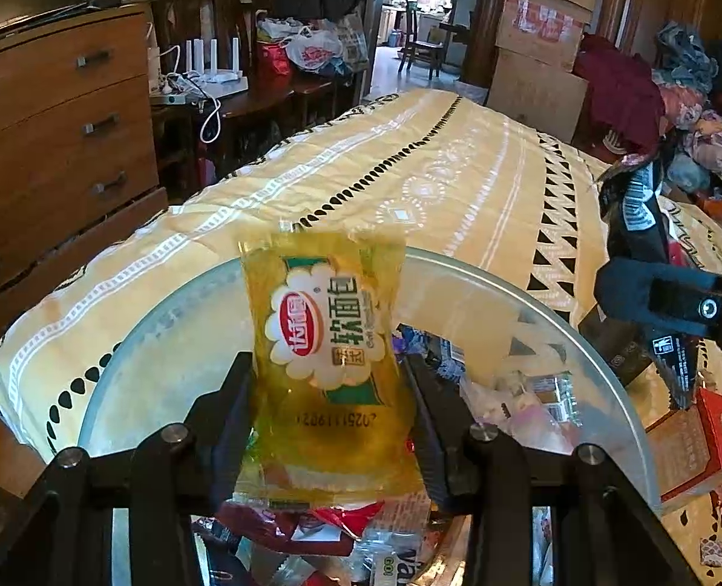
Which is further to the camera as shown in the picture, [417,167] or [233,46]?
[233,46]

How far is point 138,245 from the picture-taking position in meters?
0.39

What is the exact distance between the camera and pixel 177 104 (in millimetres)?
956

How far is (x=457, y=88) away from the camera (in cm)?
177.5

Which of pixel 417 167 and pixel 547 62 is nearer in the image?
pixel 417 167

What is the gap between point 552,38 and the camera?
120.0cm

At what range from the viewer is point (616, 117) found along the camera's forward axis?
3.907ft

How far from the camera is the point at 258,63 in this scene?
144.0 centimetres

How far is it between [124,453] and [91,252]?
107.0cm

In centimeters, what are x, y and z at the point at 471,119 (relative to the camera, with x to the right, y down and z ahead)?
(33.7, -51.0, 99.0)

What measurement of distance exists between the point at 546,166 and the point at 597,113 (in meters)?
0.78

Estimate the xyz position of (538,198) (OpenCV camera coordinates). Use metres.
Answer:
(0.376, -0.191, 0.700)

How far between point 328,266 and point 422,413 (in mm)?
47

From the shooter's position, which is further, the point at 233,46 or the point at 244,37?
the point at 244,37

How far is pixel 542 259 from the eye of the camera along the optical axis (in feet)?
1.79

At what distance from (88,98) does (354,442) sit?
99.0cm

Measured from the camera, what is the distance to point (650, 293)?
0.08 meters

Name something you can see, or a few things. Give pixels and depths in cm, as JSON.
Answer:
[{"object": "yellow bread packet", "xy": [327, 349], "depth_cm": 9.2}]
